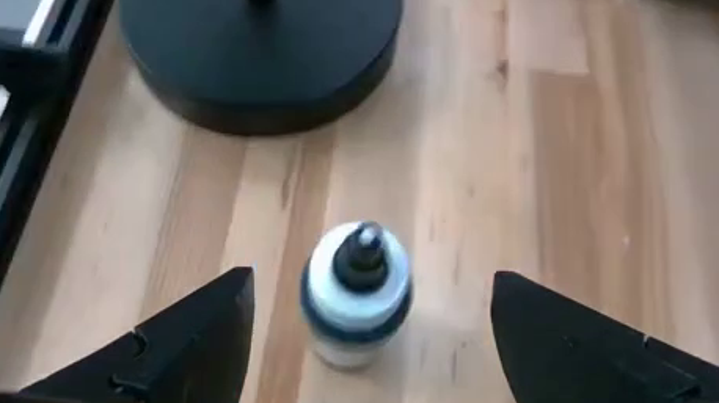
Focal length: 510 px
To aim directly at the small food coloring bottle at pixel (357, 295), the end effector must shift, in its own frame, down.
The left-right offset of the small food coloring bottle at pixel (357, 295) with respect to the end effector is 4 millimeters left.
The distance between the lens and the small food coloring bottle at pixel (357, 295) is 152 millimeters.
